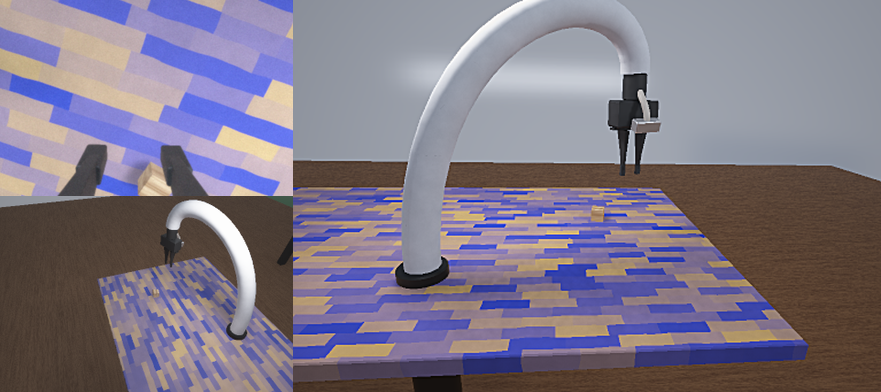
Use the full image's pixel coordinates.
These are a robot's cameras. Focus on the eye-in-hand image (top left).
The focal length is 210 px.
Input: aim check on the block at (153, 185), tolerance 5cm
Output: No.
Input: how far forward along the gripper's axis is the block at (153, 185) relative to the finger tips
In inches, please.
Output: 4.5in.
